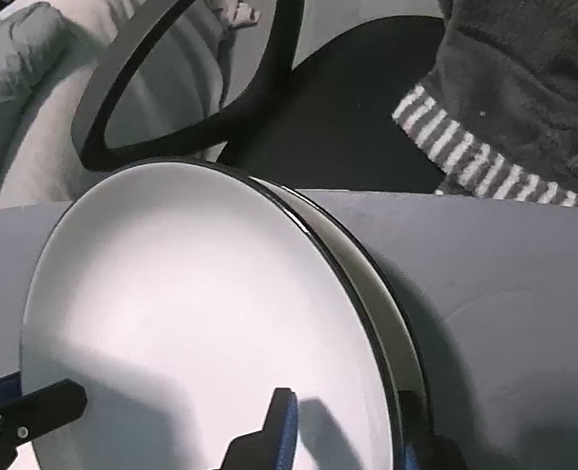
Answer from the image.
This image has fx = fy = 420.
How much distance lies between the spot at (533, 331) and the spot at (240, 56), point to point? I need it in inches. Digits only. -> 41.2
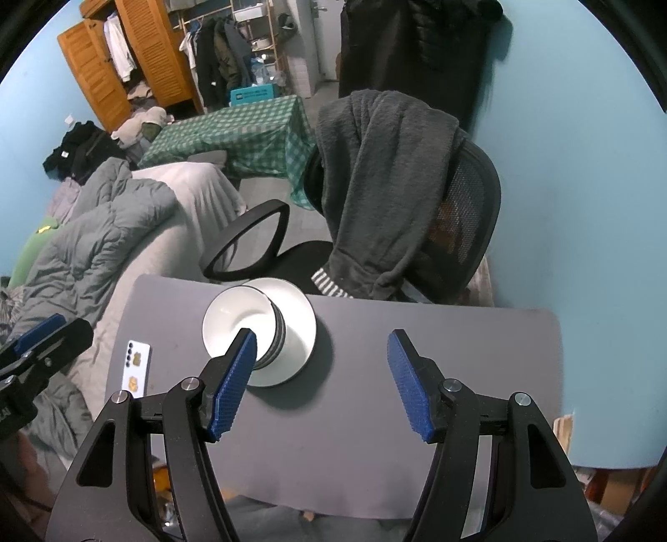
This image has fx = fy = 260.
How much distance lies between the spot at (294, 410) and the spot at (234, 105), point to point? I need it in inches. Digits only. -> 75.2
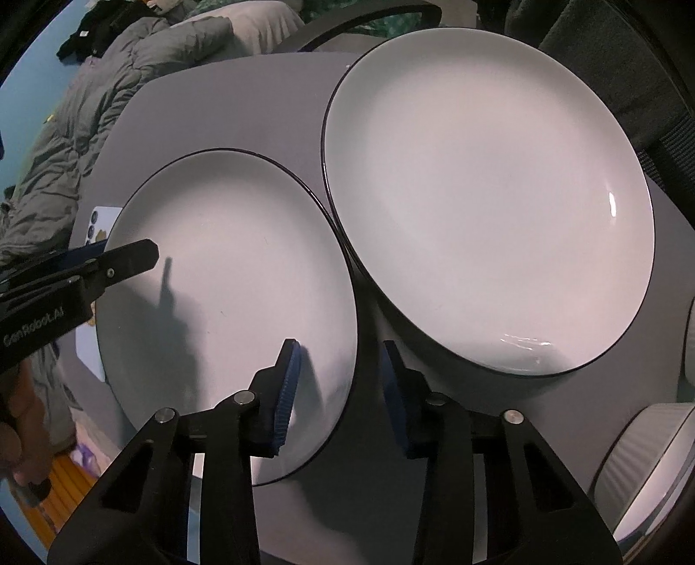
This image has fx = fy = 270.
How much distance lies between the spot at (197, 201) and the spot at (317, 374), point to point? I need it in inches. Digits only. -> 4.4
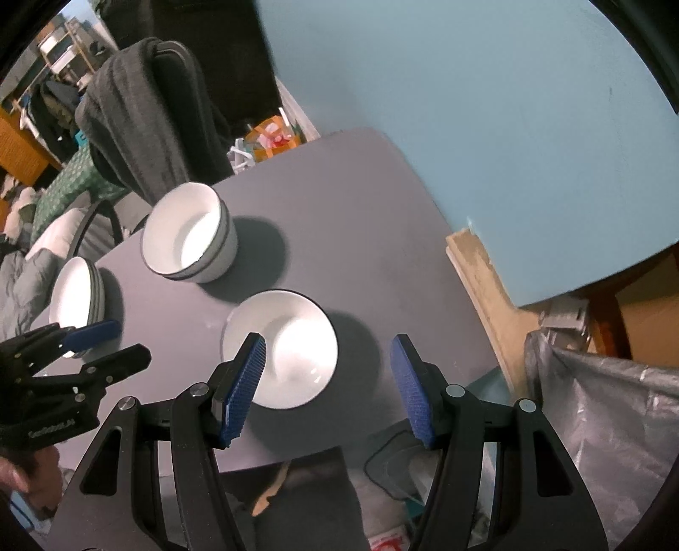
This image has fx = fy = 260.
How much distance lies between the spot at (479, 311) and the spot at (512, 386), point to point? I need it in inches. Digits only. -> 3.6
